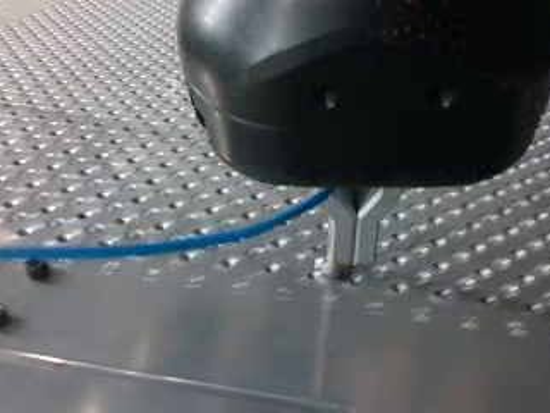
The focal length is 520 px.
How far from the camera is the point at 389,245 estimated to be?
0.260m

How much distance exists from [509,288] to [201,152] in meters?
0.198

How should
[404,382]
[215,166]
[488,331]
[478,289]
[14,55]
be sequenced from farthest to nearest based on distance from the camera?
[14,55]
[215,166]
[478,289]
[488,331]
[404,382]

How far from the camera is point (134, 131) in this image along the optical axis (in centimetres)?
35.6

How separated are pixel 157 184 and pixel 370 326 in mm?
151

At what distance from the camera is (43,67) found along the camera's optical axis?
44.6cm

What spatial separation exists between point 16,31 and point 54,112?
0.201 meters

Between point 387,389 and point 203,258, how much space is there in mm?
105

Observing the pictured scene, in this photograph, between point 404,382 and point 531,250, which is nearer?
point 404,382

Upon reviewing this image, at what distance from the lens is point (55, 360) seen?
0.646 ft

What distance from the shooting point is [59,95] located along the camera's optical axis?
40.1 centimetres

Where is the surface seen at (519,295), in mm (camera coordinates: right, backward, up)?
(112, -232, -41)

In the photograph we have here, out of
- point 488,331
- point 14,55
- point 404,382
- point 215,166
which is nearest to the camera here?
point 404,382

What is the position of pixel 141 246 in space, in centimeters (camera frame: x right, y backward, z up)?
(-6.1, -24.5, -1.9)

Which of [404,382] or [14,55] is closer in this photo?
[404,382]

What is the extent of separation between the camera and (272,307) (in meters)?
0.221

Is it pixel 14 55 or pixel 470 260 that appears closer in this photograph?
pixel 470 260

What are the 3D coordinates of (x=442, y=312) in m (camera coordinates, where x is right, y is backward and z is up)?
(0.073, -0.221, -0.046)

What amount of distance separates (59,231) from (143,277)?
0.057 metres

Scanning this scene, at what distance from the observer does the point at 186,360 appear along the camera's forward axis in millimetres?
197

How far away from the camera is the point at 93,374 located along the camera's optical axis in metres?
0.192

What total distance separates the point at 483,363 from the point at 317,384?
6.7 centimetres

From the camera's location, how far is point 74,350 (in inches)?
7.90
